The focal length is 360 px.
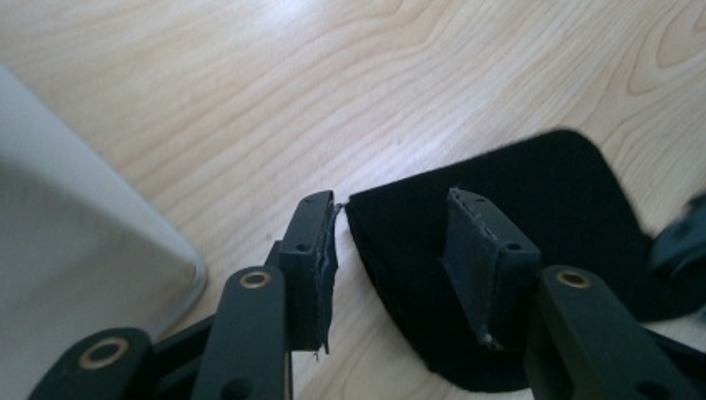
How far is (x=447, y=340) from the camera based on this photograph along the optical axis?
117 mm

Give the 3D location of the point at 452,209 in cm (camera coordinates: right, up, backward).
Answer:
(2.4, -0.2, -8.8)

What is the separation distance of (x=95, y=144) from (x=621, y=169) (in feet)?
0.768

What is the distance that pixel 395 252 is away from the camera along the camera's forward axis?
0.097 m

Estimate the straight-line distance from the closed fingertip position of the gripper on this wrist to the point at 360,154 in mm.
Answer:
54

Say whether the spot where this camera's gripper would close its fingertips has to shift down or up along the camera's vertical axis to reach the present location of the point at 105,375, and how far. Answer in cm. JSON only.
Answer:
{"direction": "down", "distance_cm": 1.8}

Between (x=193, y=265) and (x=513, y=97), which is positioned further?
(x=513, y=97)

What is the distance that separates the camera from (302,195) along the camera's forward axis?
0.151 metres

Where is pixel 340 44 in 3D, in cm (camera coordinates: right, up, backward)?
(-0.7, 8.0, -18.5)

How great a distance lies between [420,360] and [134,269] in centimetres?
9.6

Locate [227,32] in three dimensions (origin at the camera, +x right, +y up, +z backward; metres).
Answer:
(-0.065, 0.087, -0.186)

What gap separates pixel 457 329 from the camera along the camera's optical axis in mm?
113

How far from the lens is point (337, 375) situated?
12.5cm

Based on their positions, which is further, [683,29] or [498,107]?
[683,29]

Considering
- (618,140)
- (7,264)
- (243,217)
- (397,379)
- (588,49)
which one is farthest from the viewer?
(588,49)

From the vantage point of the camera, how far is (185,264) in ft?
0.391

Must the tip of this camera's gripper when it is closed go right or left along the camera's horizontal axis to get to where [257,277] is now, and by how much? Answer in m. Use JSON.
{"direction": "left", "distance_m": 0.028}

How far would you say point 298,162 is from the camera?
0.157 meters

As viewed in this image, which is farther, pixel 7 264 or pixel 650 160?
pixel 650 160

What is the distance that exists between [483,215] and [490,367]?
5.7 centimetres

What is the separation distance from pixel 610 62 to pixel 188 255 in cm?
22.0

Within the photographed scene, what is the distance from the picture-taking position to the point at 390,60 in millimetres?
181

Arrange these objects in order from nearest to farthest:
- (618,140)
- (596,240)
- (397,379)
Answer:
(596,240), (397,379), (618,140)

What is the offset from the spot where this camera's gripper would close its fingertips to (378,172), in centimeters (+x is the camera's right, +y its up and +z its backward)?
(0.1, 1.9, -4.3)

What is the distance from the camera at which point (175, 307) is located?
126 millimetres

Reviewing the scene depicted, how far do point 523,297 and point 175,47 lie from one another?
19.1cm
